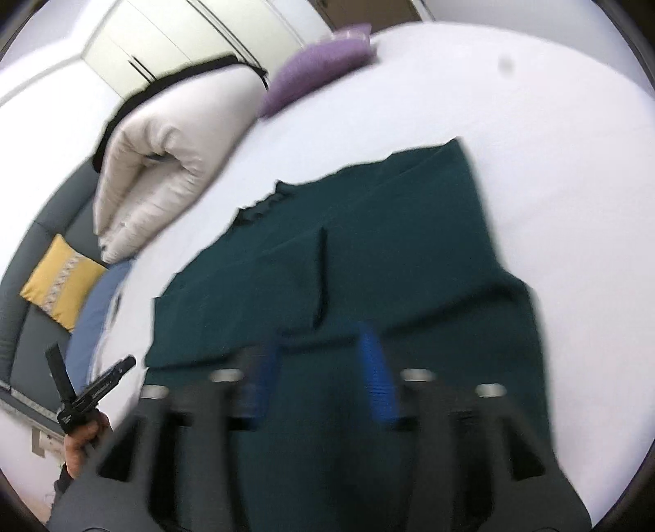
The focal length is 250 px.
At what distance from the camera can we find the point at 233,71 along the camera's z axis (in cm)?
86.6

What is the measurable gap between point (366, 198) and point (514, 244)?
135 millimetres

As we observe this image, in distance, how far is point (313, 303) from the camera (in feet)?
0.63

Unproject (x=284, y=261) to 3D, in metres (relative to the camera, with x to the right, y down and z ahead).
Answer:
(-0.038, -0.007, 0.243)

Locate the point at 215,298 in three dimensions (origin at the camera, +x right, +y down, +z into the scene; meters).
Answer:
(-0.129, 0.036, 0.282)

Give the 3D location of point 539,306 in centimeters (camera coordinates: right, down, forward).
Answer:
(13.8, 2.4, 11.7)

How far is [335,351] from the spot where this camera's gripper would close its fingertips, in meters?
0.04

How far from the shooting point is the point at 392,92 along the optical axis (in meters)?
0.37

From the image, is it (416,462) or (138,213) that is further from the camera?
(138,213)

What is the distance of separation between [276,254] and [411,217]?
140 millimetres

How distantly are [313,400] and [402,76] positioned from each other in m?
0.57

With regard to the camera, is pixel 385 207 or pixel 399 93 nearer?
pixel 385 207

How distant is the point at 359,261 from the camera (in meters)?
0.19

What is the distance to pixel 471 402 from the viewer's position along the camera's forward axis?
0.207 feet

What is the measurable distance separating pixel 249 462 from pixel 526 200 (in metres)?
0.30

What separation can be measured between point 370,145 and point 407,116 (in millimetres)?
76

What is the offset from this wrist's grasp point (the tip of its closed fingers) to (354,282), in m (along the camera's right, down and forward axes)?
(0.021, -0.027, 0.052)

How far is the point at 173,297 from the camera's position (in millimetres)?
362

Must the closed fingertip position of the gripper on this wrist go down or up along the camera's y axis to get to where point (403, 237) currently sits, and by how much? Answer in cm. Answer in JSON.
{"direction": "up", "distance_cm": 5.9}

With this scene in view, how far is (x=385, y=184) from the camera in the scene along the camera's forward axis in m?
0.22

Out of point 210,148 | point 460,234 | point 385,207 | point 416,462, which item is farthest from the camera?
point 210,148

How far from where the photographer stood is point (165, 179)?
2.147ft

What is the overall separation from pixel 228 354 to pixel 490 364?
0.21m

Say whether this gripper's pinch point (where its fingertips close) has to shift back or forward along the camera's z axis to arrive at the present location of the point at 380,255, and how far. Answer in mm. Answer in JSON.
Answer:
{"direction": "forward", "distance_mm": 51}

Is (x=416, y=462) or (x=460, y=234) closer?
(x=416, y=462)

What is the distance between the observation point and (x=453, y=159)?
18.7 centimetres

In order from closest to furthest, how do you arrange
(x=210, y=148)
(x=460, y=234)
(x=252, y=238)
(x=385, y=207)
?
1. (x=460, y=234)
2. (x=385, y=207)
3. (x=252, y=238)
4. (x=210, y=148)
